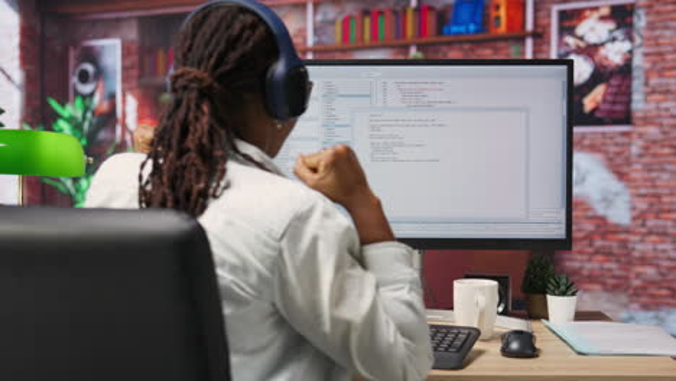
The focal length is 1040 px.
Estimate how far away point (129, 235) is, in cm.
112.5
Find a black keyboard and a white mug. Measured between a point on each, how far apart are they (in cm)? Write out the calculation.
Black keyboard: pixel (451, 344), depth ≈ 169.0 cm
White mug: pixel (475, 303), depth ≈ 182.6 cm
Difference in the image plane ≈ 7.7 cm
Depth difference = 182.6 - 169.0 = 13.6 cm
Total distance = √(difference in the image plane² + depth difference²) = √(7.7² + 13.6²) = 15.6 cm
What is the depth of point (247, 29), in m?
1.387
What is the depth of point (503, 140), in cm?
196.6
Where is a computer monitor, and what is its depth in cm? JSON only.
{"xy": [452, 146], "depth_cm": 196.9}
